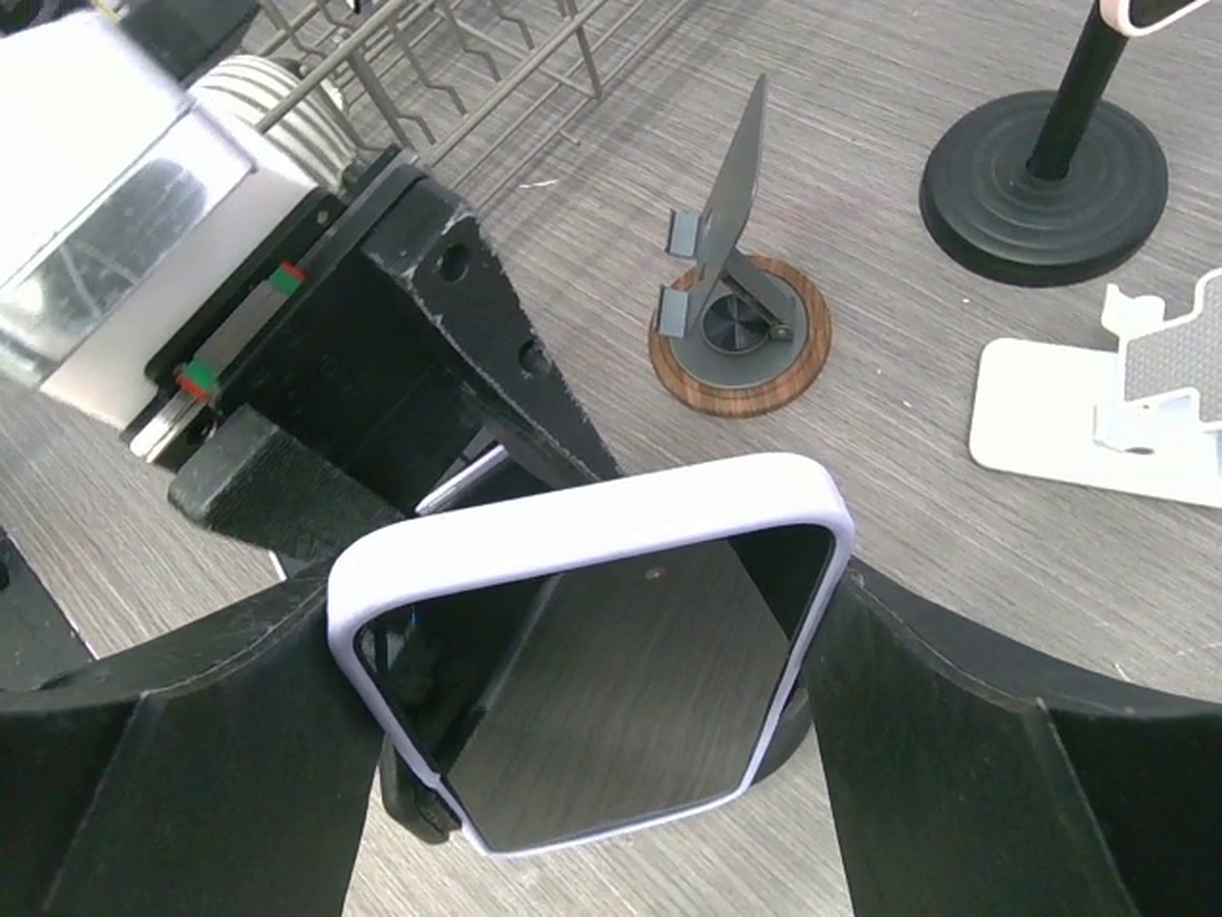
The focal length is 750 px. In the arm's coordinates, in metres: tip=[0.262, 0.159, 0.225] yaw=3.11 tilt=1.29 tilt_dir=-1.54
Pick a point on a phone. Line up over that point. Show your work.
Phone: pixel (592, 669)
Where the gripper would land: (705, 678)
Error right in the picture ≈ 0.004 m
Error up in the picture ≈ -0.027 m
Picture right, in the arm's axes = (cos(yaw), sin(yaw)) = (cos(3.11), sin(3.11)) = (-1.000, 0.032)
Picture up, in the arm's axes = (-sin(yaw), cos(yaw)) = (-0.032, -1.000)
Move = error right · picture right + error up · picture up = 0.004 · (-1.000, 0.032) + (-0.027) · (-0.032, -1.000) = (-0.003, 0.027) m
Goal = tip + move = (0.262, 0.159) + (-0.003, 0.027) = (0.259, 0.186) m
Distance to move = √((-0.003)² + 0.027²) = 0.027 m
Lined up already (within 0.02 m)? 0.027 ≥ 0.02, so no
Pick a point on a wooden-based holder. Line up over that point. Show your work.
Wooden-based holder: pixel (741, 335)
Where the gripper would land: (705, 678)
Error right in the picture ≈ 0.026 m
Error up in the picture ≈ 0.163 m
Picture right, in the arm's axes = (cos(yaw), sin(yaw)) = (cos(3.11), sin(3.11)) = (-1.000, 0.032)
Picture up, in the arm's axes = (-sin(yaw), cos(yaw)) = (-0.032, -1.000)
Move = error right · picture right + error up · picture up = 0.026 · (-1.000, 0.032) + 0.163 · (-0.032, -1.000) = (-0.031, -0.162) m
Goal = tip + move = (0.262, 0.159) + (-0.031, -0.162) = (0.231, -0.003) m
Distance to move = √((-0.031)² + (-0.162)²) = 0.165 m
Lined up already (within 0.02 m)? 0.165 ≥ 0.02, so no
